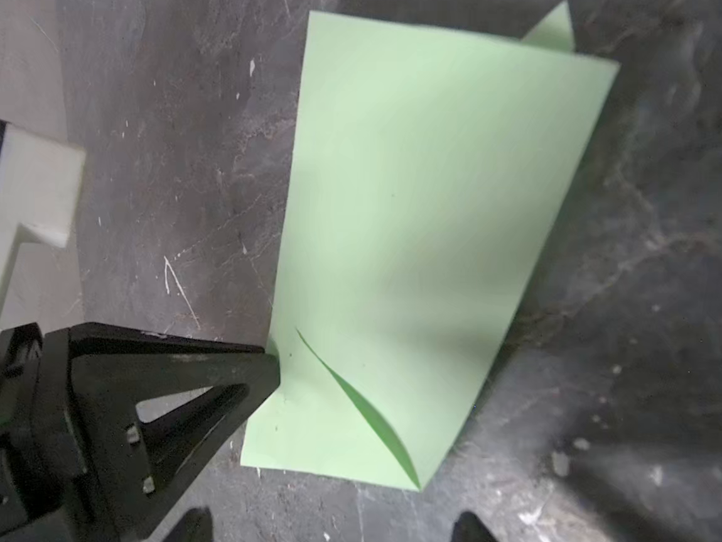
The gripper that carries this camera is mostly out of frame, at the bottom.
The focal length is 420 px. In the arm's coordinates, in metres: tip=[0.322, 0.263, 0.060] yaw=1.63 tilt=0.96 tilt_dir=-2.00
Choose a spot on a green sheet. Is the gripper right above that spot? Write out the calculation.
Green sheet: pixel (446, 123)
Going straight down, the gripper lands at: (452, 463)
Error right in the image ≈ 0.002 m
Error up in the image ≈ 0.089 m
Image right, in the arm's axes = (cos(yaw), sin(yaw)) = (cos(1.63), sin(1.63)) = (-0.059, 0.998)
Image up, in the arm's axes = (-sin(yaw), cos(yaw)) = (-0.998, -0.059)
Move = error right * image right + error up * image up = 0.002 * (-0.059, 0.998) + 0.089 * (-0.998, -0.059) = (-0.089, -0.003) m
Goal = tip + move = (0.322, 0.263) + (-0.089, -0.003) = (0.233, 0.260) m
Distance to move = sqrt((-0.089)^2 + (-0.003)^2) = 0.089 m
Lined up (within 0.02 m)? 0.089 >= 0.02, so no
